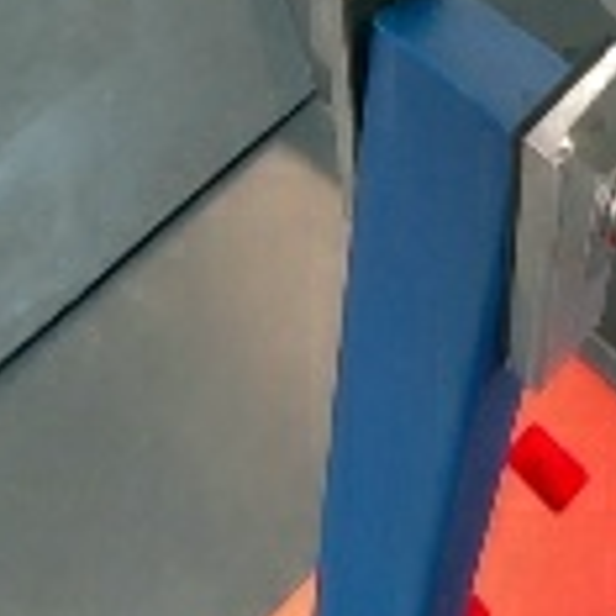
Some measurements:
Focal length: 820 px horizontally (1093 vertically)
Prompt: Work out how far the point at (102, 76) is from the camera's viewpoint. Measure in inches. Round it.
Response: 22 inches.

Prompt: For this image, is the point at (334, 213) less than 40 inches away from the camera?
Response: Yep.

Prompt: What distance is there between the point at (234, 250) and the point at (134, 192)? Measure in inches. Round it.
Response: 3 inches.

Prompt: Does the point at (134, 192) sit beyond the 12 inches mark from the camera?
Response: Yep.

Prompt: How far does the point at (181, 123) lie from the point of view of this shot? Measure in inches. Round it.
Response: 23 inches.

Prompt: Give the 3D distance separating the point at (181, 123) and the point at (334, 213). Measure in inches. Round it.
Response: 4 inches.

